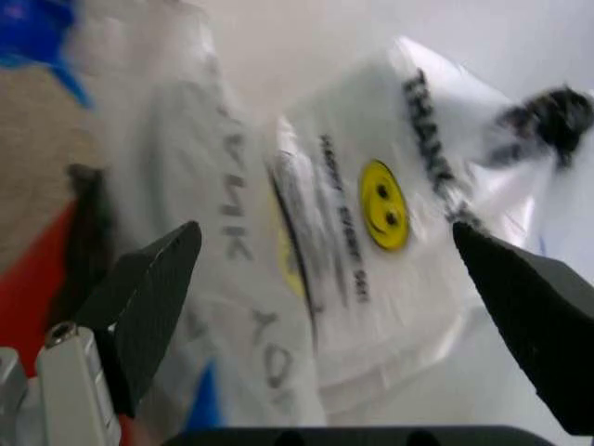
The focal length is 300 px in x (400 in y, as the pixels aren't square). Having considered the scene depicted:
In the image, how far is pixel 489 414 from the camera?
1.165ft

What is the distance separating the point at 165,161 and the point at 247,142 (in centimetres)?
8.3

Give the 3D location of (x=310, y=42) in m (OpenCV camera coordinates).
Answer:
(0.032, -0.277, 0.607)

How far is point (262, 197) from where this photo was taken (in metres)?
0.264

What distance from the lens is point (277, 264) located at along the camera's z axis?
0.869 feet

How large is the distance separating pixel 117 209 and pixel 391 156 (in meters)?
0.364

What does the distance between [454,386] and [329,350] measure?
0.557 feet

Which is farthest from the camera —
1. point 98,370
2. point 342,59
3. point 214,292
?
point 342,59

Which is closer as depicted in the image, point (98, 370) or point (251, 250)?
point (98, 370)

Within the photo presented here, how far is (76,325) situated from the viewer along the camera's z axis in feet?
0.227

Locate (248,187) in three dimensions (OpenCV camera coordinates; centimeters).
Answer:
(-3.8, -2.3, 24.5)

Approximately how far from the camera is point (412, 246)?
1.284ft

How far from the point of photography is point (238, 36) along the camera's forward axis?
2.318ft

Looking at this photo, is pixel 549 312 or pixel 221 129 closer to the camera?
pixel 549 312

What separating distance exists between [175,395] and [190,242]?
78 mm

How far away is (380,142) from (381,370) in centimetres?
23.9

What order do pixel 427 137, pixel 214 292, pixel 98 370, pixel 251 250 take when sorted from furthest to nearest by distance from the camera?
pixel 427 137, pixel 251 250, pixel 214 292, pixel 98 370

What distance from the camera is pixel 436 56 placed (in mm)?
414

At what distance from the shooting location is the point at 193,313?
16.7 centimetres

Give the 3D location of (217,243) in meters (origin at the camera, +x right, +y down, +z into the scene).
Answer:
(-0.053, 0.010, 0.208)

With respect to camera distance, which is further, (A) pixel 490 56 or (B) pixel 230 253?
(A) pixel 490 56

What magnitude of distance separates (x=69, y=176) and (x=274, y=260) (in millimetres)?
352

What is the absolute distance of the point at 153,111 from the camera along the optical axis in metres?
0.186
